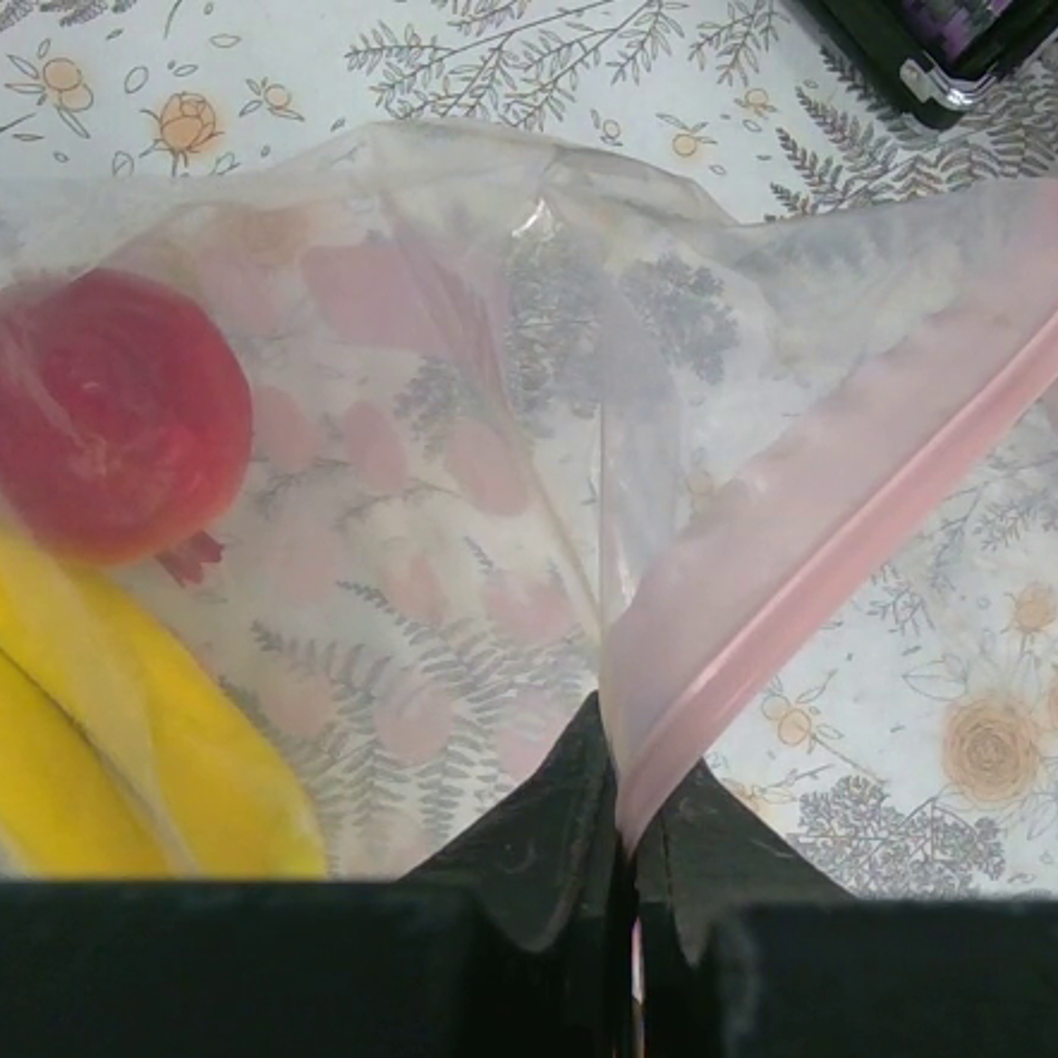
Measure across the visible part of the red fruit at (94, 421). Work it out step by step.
Real size ≈ 7.7 cm
Opposite edges: (64, 554), (129, 274)
Apparent size = √((129 − 64)² + (554 − 274)²) = 287 px
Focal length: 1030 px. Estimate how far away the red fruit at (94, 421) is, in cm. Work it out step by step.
Distance from the camera = focal length × real size ÷ apparent size = 1030 × 7.7 ÷ 287 = 27.6 cm
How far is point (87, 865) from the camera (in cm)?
27.4
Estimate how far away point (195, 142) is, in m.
0.326
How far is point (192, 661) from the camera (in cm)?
30.0
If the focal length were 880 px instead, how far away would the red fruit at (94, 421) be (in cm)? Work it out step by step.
Distance from the camera = focal length × real size ÷ apparent size = 880 × 7.7 ÷ 287 = 23.6 cm
